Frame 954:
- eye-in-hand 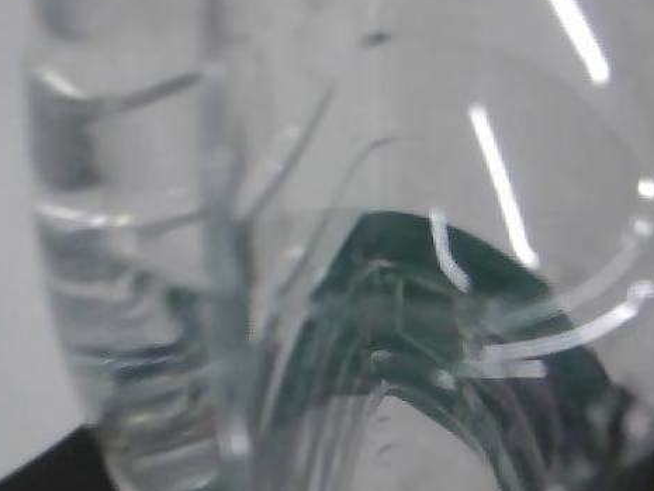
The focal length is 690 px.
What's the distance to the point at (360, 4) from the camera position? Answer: The camera is 35.0 cm from the point at (360, 4).
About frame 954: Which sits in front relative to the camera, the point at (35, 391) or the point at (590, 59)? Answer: The closer one is the point at (590, 59).
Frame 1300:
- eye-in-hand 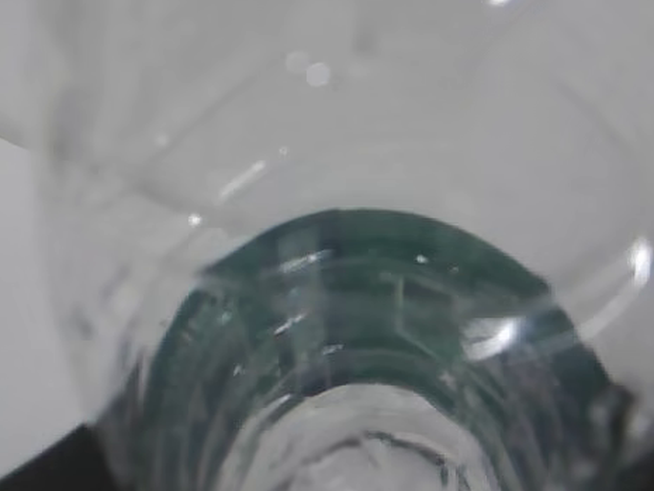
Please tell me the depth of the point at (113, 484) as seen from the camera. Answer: 7.5 cm or so.
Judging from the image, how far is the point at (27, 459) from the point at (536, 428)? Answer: That's roughly 31.4 cm.
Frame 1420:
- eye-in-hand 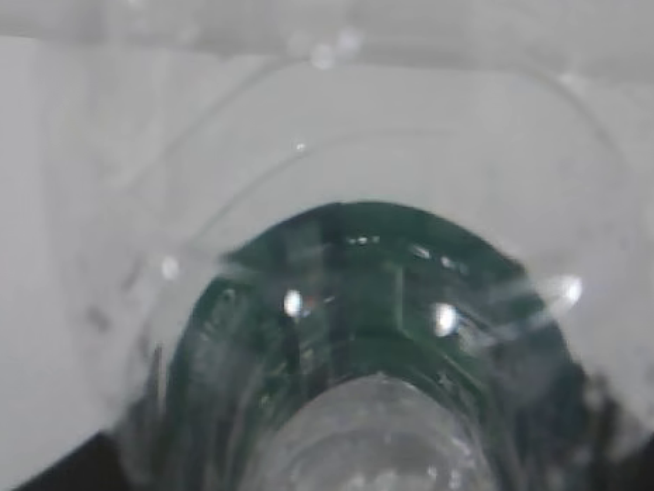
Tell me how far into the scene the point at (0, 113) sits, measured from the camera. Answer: 30.7 cm from the camera.
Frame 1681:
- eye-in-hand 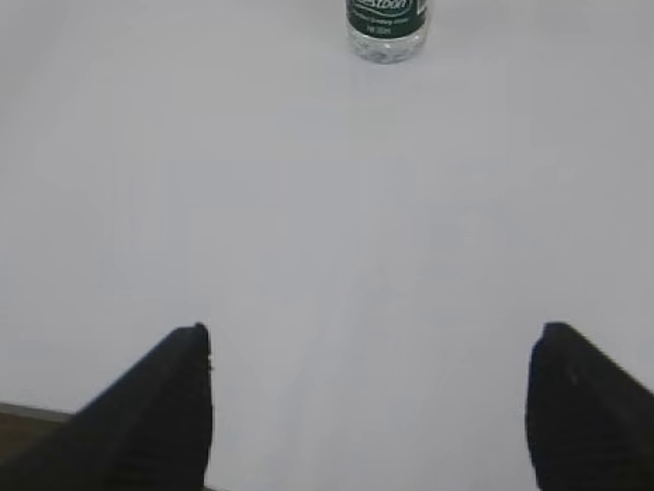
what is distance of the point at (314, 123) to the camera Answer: The camera is 46.8 cm from the point at (314, 123).
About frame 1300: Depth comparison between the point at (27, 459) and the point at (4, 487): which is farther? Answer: I think the point at (27, 459).
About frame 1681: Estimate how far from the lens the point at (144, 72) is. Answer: Approximately 50.5 cm.
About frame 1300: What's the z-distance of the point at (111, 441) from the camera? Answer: I'd estimate 8.7 cm.
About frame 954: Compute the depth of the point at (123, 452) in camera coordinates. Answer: 8.5 cm, roughly.
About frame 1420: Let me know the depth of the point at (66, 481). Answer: Depth: 7.6 cm.
